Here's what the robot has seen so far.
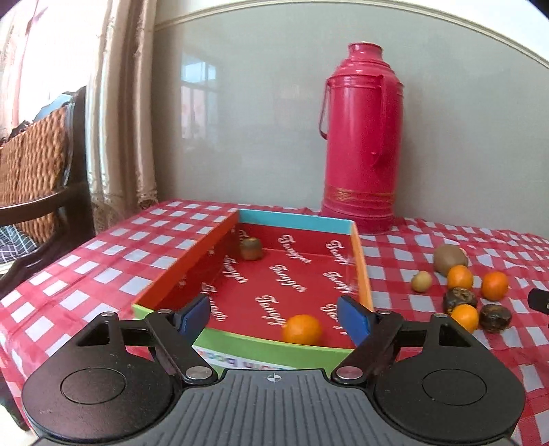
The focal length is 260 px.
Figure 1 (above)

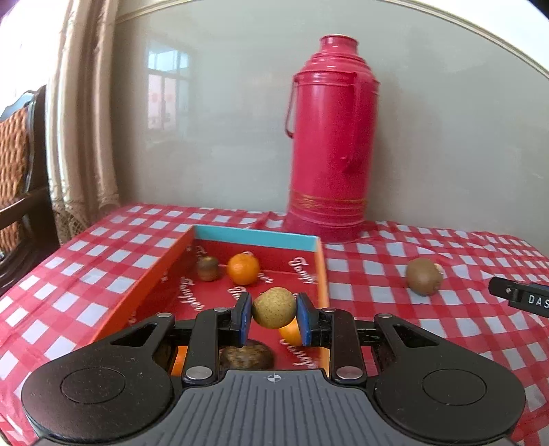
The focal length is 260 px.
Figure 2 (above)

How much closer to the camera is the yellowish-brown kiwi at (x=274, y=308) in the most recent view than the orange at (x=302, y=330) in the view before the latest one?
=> 5.9 cm.
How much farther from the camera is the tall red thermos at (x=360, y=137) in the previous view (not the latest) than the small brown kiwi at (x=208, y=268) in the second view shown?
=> 8.0 cm.
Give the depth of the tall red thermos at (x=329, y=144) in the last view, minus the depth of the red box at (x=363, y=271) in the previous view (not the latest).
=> 15.2 cm.
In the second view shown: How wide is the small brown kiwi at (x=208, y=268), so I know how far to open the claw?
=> 2.7 cm.
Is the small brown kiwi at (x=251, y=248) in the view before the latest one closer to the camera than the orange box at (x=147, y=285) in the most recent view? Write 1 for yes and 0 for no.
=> 0
